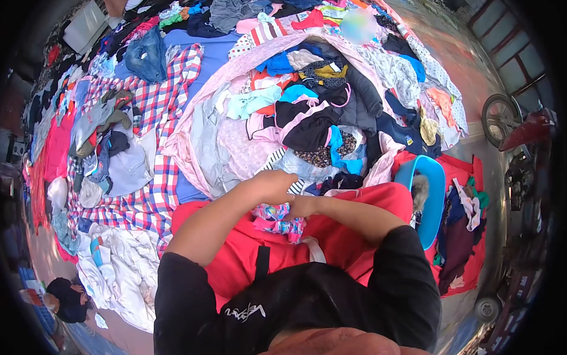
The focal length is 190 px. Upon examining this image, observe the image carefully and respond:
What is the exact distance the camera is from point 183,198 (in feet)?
2.858

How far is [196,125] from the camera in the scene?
3.006 ft

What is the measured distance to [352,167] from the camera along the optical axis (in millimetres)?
871

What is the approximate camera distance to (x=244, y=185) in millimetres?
382

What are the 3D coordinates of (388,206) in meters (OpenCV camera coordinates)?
(0.288, 0.082, 0.449)

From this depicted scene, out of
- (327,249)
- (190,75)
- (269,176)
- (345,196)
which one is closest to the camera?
(269,176)

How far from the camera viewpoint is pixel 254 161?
922mm

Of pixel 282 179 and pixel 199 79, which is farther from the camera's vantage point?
pixel 199 79

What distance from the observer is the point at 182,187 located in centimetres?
86.8

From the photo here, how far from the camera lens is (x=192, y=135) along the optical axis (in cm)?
90.6

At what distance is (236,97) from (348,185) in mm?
745

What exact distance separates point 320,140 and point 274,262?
0.608 meters

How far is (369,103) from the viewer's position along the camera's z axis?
0.831 meters

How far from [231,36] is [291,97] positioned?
75.9 cm

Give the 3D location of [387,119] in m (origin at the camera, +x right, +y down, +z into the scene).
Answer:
(0.583, -0.315, 0.883)

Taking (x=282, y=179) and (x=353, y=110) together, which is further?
(x=353, y=110)

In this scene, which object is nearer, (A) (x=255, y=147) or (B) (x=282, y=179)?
(B) (x=282, y=179)

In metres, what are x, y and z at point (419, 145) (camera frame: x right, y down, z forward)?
(0.846, -0.187, 0.917)

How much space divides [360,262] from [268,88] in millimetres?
936

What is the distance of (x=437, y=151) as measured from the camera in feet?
2.932

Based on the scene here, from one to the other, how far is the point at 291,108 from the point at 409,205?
2.229 feet

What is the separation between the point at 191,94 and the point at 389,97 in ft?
4.142

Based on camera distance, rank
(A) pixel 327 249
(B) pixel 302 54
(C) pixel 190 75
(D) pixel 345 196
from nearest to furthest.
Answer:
1. (A) pixel 327 249
2. (D) pixel 345 196
3. (B) pixel 302 54
4. (C) pixel 190 75
